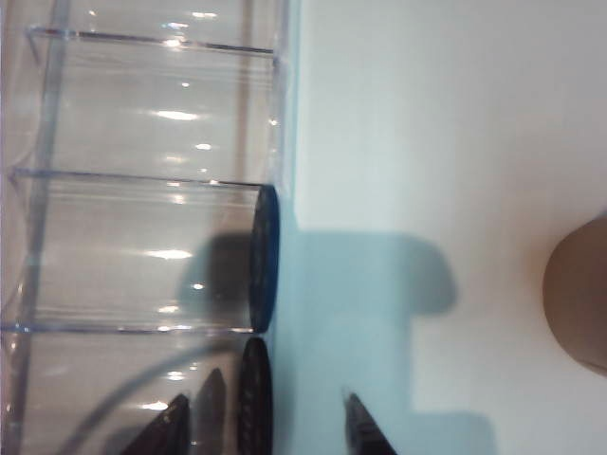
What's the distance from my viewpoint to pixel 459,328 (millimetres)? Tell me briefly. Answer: 139 millimeters from the camera.
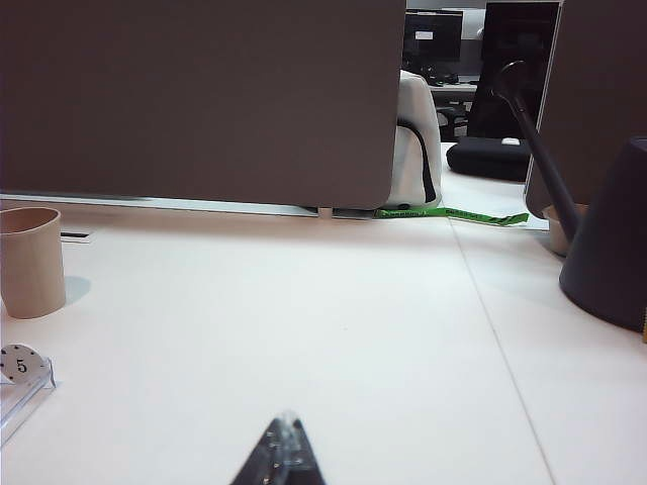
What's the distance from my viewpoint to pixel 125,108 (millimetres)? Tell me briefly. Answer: 683 millimeters from the camera.
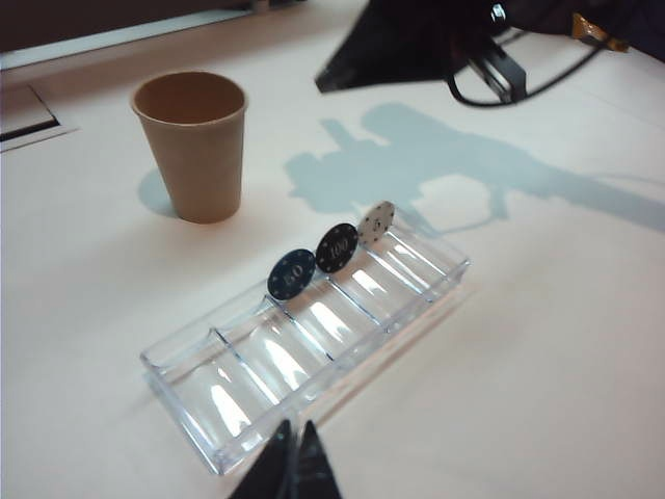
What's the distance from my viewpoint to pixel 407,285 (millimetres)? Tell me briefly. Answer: 334 millimeters from the camera.
